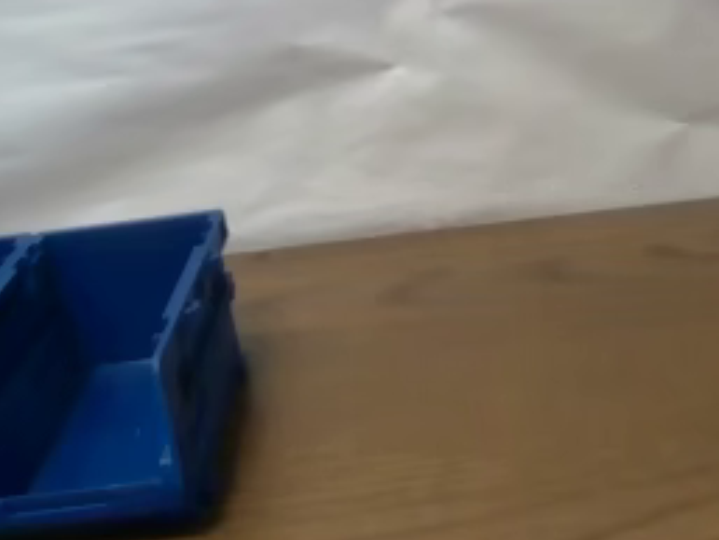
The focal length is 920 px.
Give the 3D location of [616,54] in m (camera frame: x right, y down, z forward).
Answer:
(0.162, -0.135, 0.569)

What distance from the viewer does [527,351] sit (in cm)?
47.0

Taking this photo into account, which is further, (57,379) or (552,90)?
(552,90)

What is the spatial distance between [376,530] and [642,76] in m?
0.354

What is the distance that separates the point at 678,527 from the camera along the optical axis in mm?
338

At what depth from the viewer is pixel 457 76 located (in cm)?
57.7

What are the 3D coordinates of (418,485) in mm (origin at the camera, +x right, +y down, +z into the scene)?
(26, 92, 387)

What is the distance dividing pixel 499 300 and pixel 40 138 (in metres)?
0.304

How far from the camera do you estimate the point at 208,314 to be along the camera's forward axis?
0.420 m

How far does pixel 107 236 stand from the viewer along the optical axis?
48.3 centimetres

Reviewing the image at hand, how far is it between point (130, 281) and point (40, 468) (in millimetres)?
108

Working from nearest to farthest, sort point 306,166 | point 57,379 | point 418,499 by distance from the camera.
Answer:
point 418,499, point 57,379, point 306,166

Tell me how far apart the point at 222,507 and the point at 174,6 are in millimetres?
309

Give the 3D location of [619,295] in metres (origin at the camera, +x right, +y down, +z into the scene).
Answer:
(0.149, 0.014, 0.511)

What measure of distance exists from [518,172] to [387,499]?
0.290m

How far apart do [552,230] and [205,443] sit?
0.301 meters

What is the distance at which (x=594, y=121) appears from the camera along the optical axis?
588 mm

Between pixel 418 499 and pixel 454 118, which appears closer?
pixel 418 499

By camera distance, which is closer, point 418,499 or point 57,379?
point 418,499

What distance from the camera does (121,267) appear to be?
19.31 inches

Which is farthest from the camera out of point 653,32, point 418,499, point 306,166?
point 306,166

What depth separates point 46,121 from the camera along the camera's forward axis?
0.595 m

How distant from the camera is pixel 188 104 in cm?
58.9
